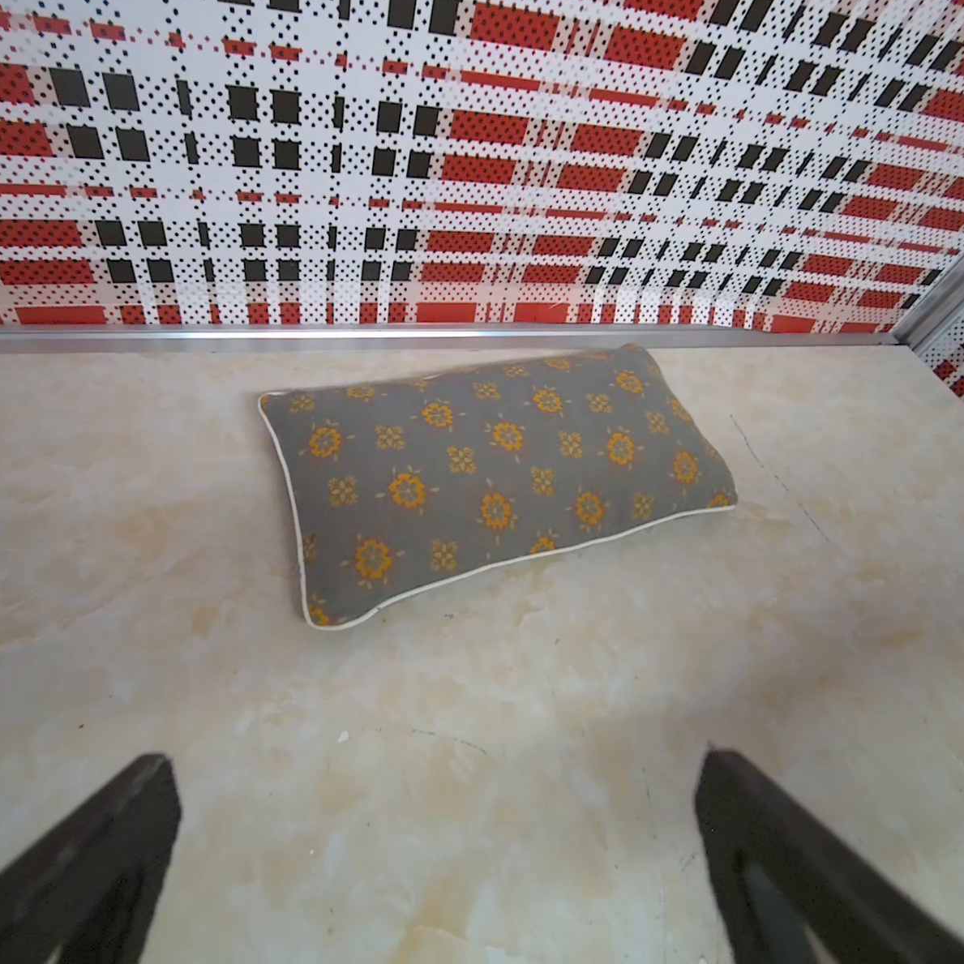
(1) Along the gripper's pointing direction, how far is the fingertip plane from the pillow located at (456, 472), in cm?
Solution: The pillow is 27.3 cm ahead.
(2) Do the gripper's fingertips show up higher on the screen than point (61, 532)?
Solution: No.
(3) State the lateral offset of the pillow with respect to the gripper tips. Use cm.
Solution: That's 1.5 cm to the right.
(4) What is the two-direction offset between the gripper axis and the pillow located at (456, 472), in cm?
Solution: The gripper should go 1.5 cm to the right and 8.1 cm down.
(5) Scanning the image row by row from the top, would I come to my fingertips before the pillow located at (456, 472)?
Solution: No.
